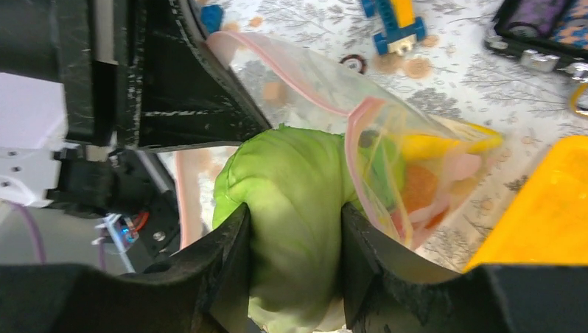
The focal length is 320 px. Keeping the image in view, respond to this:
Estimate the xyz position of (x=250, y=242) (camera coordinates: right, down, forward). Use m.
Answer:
(-0.016, 0.029, 0.122)

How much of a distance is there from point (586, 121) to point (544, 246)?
13.3cm

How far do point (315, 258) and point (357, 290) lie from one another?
0.118 ft

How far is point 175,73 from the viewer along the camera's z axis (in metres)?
0.16

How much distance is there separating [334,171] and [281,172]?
0.080ft

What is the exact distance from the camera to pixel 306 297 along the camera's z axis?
12.2 centimetres

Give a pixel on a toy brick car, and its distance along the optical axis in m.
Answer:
(396,15), 0.367 m

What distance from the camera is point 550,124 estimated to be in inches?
12.68

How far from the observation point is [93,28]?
0.12m

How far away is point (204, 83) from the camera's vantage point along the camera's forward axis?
16.4 centimetres

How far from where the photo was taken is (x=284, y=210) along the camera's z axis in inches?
4.83

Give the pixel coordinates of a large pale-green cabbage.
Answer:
(292, 187)

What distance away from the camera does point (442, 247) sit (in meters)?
0.33

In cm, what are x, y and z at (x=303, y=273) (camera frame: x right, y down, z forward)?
(0.4, 4.1, 12.1)

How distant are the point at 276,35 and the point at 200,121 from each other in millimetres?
366

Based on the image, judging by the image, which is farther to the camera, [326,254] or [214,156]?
[214,156]

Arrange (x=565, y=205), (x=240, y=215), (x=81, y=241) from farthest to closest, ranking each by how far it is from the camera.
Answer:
1. (x=81, y=241)
2. (x=565, y=205)
3. (x=240, y=215)

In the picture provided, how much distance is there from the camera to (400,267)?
73 millimetres

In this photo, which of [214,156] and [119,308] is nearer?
[119,308]
